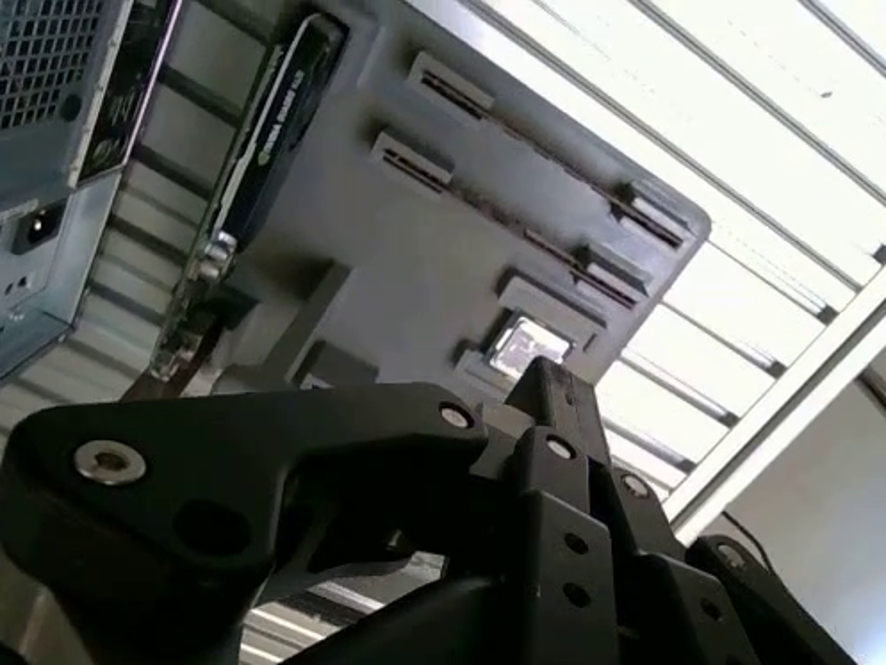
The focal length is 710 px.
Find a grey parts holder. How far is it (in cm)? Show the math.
Location: (473, 207)
Endpoints: (347, 352), (531, 91)
Span in pixels = sqrt((531 - 347)**2 + (352 - 91)**2) = 319 px
True span ~ 16.0 cm
Depth = focal length * true span / span in pixels = 710 * 16.0 / 319 = 35.6 cm
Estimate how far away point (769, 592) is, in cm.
10.9
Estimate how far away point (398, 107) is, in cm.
31.4
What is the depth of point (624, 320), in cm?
36.9
